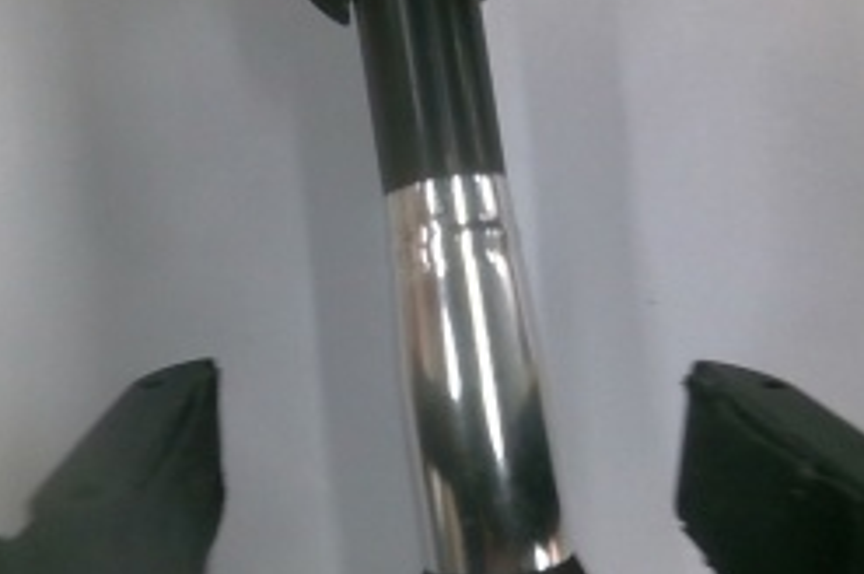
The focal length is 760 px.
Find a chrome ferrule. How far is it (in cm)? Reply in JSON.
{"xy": [473, 404], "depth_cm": 9.4}
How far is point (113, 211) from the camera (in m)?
0.154
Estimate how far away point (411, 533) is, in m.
0.154
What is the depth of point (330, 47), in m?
0.155
